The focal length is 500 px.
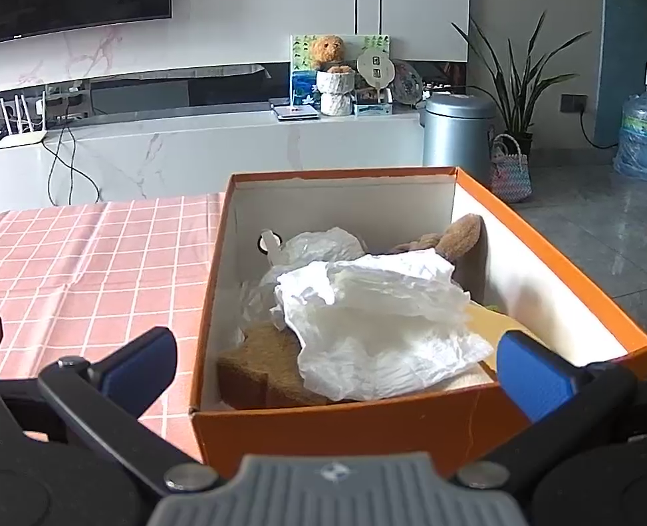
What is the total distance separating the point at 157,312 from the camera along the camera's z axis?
1.414 ft

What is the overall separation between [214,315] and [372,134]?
1.514m

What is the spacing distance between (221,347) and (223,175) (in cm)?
143.0

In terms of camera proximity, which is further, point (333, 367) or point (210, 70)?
point (210, 70)

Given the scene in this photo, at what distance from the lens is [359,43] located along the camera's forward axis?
1.730 metres

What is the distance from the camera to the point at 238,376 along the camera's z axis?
244 mm

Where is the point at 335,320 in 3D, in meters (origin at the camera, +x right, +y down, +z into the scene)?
(0.006, 0.029, 0.249)

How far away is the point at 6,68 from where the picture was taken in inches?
59.60

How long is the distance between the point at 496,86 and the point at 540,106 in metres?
0.358

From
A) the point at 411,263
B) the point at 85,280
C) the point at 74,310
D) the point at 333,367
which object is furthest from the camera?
the point at 85,280

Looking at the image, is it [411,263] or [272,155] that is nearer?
[411,263]

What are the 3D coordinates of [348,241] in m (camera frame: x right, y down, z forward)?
(0.020, -0.018, 0.408)

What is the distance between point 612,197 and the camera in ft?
5.937

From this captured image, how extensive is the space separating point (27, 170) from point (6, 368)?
4.611 feet

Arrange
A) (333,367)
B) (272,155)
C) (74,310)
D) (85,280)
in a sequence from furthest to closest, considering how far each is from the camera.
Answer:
(272,155) > (85,280) > (74,310) > (333,367)

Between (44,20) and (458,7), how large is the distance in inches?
61.99

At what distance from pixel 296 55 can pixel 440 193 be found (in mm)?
1450

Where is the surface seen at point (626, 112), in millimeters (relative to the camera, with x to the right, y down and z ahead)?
(1445, -688, 1985)

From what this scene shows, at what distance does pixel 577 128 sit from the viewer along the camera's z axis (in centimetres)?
210.6

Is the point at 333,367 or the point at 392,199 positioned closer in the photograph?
the point at 333,367

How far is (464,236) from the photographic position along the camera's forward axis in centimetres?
38.3

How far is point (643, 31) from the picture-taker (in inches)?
73.89

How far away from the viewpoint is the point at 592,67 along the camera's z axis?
1.968m
